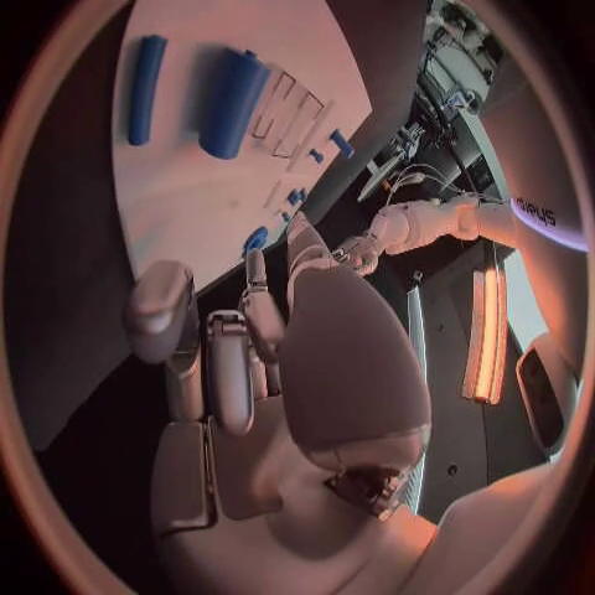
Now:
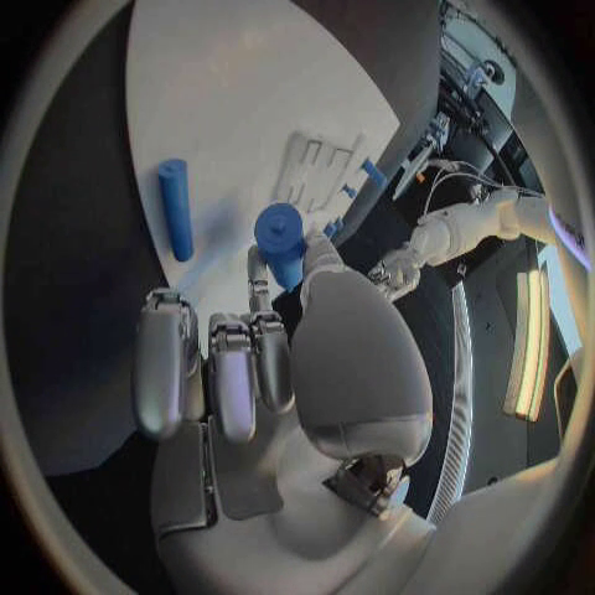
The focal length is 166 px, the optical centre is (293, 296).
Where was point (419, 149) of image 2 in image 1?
[388, 157]
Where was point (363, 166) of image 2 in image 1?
[334, 137]
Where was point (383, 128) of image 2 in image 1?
[356, 106]
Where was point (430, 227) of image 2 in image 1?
[390, 217]
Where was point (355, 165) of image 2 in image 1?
[325, 131]
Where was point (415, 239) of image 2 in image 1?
[375, 226]
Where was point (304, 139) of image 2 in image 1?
[280, 69]
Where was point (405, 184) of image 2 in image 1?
[371, 188]
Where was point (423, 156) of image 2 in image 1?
[390, 164]
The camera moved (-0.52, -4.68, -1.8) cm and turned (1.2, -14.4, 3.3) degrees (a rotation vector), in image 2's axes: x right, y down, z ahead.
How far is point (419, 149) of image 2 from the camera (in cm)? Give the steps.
Match in image 1: (388, 157)
Lens distortion: too large to triangulate
Depth by eye ≈ 102.9 cm
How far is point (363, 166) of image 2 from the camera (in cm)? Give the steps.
Match in image 1: (334, 137)
Lens distortion: too large to triangulate
Depth by eye ≈ 22.0 cm
